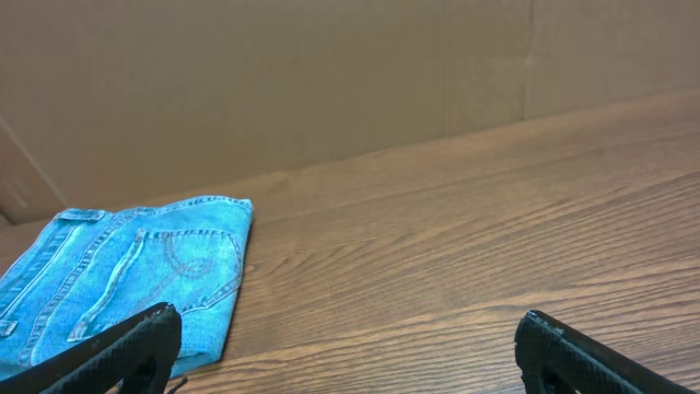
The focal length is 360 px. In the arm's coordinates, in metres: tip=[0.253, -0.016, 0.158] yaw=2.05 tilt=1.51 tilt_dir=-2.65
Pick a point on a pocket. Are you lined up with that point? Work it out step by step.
Pocket: pixel (178, 268)
Going straight down, the gripper lands: below the image
Error right in the image ≈ -0.196 m
Error up in the image ≈ 0.208 m
Image right, in the arm's axes = (cos(yaw), sin(yaw)) = (cos(2.05), sin(2.05)) = (-0.461, 0.887)
Image up, in the arm's axes = (-sin(yaw), cos(yaw)) = (-0.887, -0.461)
Move = error right × image right + error up × image up = -0.196 × (-0.461, 0.887) + 0.208 × (-0.887, -0.461) = (-0.094, -0.270) m
Goal = tip + move = (0.253, -0.016) + (-0.094, -0.270) = (0.159, -0.286) m
Distance to move = √((-0.094)² + (-0.270)²) = 0.286 m
Lined up (within 0.02 m)? 0.286 ≥ 0.02, so no
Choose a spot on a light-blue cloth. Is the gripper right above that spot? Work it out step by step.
Light-blue cloth: pixel (111, 263)
Going straight down, the gripper lands: below the image
Error right in the image ≈ -0.273 m
Error up in the image ≈ 0.219 m
Image right, in the arm's axes = (cos(yaw), sin(yaw)) = (cos(2.05), sin(2.05)) = (-0.461, 0.887)
Image up, in the arm's axes = (-sin(yaw), cos(yaw)) = (-0.887, -0.461)
Move = error right × image right + error up × image up = -0.273 × (-0.461, 0.887) + 0.219 × (-0.887, -0.461) = (-0.068, -0.343) m
Goal = tip + move = (0.253, -0.016) + (-0.068, -0.343) = (0.185, -0.359) m
Distance to move = √((-0.068)² + (-0.343)²) = 0.350 m
Lined up (within 0.02 m)? 0.350 ≥ 0.02, so no
